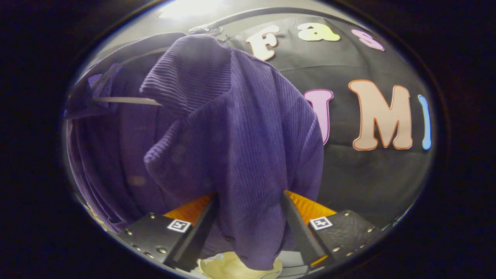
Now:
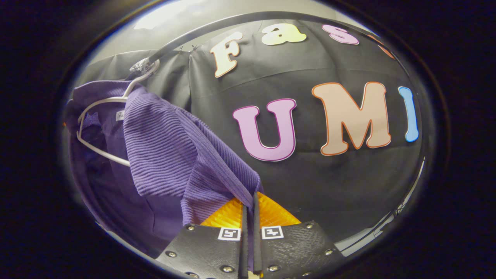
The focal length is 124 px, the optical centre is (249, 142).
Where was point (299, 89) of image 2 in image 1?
[335, 83]
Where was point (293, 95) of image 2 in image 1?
[330, 87]
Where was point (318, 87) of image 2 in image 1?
[354, 82]
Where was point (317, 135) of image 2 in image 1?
[350, 128]
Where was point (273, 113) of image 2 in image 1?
[310, 102]
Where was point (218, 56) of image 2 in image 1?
[255, 46]
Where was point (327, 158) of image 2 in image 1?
[357, 153]
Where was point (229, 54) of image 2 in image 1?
[266, 44]
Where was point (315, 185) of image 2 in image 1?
[341, 181]
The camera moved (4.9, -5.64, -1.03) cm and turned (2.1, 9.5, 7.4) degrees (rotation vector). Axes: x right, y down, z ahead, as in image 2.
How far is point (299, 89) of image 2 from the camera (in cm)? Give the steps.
Same point in image 1: (335, 83)
Lens distortion: too large to triangulate
Depth ≈ 40.3 cm
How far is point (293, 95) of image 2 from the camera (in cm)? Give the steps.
Same point in image 1: (330, 87)
Lens distortion: too large to triangulate
Depth ≈ 42.1 cm
